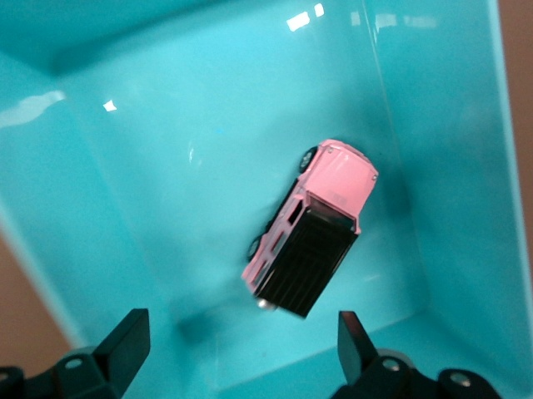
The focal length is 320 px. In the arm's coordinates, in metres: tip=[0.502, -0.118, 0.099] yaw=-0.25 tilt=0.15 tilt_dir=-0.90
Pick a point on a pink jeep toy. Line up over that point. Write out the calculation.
Pink jeep toy: at (304, 244)
Going straight down, the gripper lands at: (239, 250)
Gap right in the picture ≈ 0.041 m
Gap up in the picture ≈ 0.020 m
Picture right, in the arm's axes = (cos(yaw), sin(yaw)) = (cos(-0.25), sin(-0.25)) = (0.969, -0.247)
Picture up, in the arm's axes = (-sin(yaw), cos(yaw)) = (0.247, 0.969)
Move = gap right × picture right + gap up × picture up = 0.041 × (0.969, -0.247) + 0.020 × (0.247, 0.969) = (0.045, 0.009) m
New position = tip + move = (0.502, -0.118) + (0.045, 0.009) = (0.547, -0.109) m
Distance to move = √(0.045² + 0.009²) = 0.046 m
Lined up already (within 0.02 m)? 0.046 ≥ 0.02, so no
